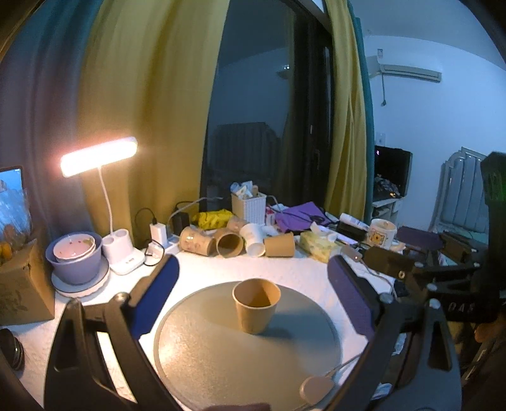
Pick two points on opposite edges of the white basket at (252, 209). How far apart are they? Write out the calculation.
True size ≈ 11.8 cm
Edges: (232, 208), (265, 208)
Apparent size = 265 - 232 = 33 px
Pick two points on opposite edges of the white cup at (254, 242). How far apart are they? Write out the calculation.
True size ≈ 9.8 cm
Edges: (248, 224), (259, 256)
Apparent size = √((259 - 248)² + (256 - 224)²) = 34 px
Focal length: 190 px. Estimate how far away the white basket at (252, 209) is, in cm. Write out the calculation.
Distance from the camera = focal length × true size / apparent size = 190 × 11.8 / 33 = 67.9 cm
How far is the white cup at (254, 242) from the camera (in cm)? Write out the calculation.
Distance from the camera = focal length × true size / apparent size = 190 × 9.8 / 34 = 54.8 cm
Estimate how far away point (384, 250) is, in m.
0.116
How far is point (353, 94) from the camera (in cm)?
102.8
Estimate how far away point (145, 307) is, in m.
0.073
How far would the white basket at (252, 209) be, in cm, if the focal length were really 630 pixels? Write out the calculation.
Distance from the camera = focal length × true size / apparent size = 630 × 11.8 / 33 = 225.3 cm
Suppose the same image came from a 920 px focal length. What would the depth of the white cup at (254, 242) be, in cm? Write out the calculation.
Distance from the camera = focal length × true size / apparent size = 920 × 9.8 / 34 = 265.2 cm
